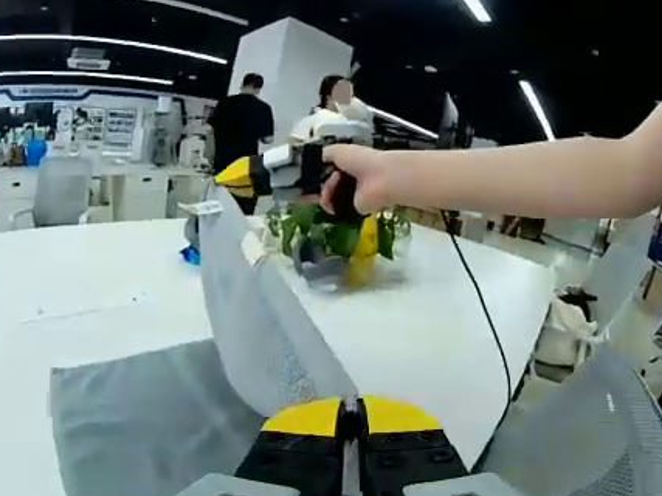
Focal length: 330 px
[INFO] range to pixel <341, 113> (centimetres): 37
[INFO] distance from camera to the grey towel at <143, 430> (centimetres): 27
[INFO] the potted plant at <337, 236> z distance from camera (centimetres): 80
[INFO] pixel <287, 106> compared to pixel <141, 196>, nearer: pixel <141, 196>
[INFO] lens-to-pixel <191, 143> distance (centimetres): 341
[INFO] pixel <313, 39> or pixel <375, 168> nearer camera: pixel <375, 168>
